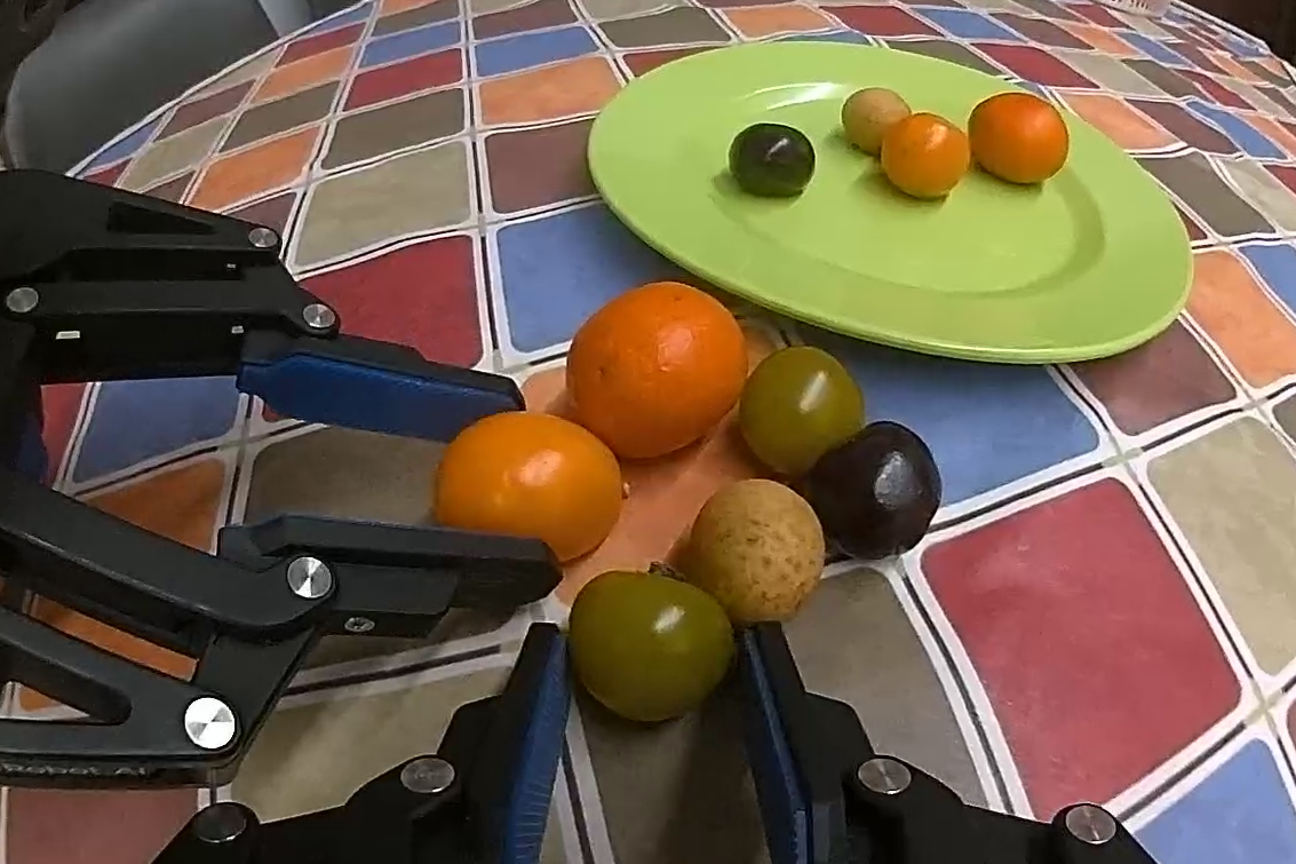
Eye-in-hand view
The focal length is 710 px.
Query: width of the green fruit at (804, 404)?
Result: Around 27 mm, I'd say.
